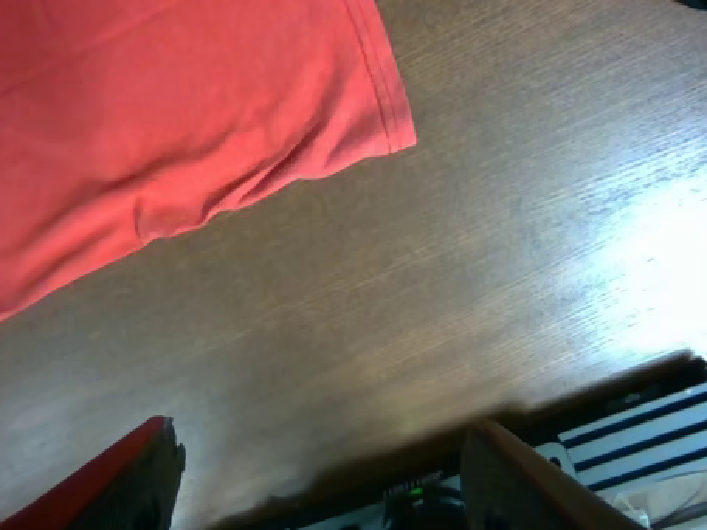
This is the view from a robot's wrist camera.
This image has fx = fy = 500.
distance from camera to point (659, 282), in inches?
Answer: Roughly 12.5 in from the viewpoint.
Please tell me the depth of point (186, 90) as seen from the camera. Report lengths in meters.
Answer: The camera is 0.286 m from point (186, 90).
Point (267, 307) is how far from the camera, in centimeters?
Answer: Roughly 33.0 cm.
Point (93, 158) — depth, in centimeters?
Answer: 30.0 cm from the camera.
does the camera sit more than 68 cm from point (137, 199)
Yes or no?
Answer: no
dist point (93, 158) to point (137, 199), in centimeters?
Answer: Roughly 3.6 cm in a straight line.
